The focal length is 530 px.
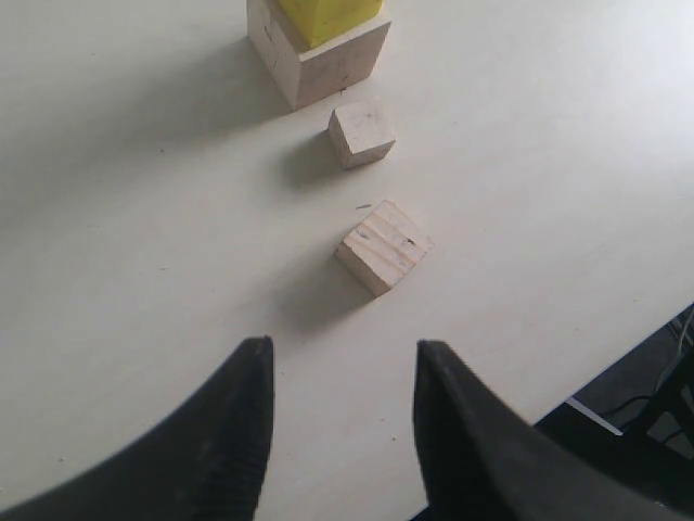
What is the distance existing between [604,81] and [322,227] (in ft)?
0.995

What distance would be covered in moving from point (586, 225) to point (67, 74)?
1.462 ft

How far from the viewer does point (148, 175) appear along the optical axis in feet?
1.368

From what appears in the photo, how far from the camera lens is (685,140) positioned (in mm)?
501

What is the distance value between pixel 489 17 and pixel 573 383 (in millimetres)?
332

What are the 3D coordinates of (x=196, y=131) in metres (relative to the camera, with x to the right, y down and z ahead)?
(-0.119, -0.084, 0.432)

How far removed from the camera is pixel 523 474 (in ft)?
0.227

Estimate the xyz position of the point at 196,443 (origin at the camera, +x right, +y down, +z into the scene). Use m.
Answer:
(-0.021, 0.029, 0.075)

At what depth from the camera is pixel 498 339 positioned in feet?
1.411

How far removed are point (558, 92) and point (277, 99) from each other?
0.258m

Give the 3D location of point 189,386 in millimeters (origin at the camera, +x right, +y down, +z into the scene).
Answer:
(-112, 109, 387)

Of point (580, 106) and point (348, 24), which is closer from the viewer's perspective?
point (348, 24)

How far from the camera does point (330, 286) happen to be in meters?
0.419

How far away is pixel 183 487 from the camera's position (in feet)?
0.208

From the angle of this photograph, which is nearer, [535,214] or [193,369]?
[193,369]

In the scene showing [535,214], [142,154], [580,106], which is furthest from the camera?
[580,106]

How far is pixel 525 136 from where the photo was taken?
1.566 feet

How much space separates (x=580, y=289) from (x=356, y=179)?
0.688ft

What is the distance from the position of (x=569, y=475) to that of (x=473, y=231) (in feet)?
1.276

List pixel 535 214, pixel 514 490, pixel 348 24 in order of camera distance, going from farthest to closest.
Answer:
pixel 535 214 > pixel 348 24 > pixel 514 490

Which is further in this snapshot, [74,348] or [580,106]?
[580,106]

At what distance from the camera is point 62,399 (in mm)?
372

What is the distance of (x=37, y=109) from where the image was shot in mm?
416
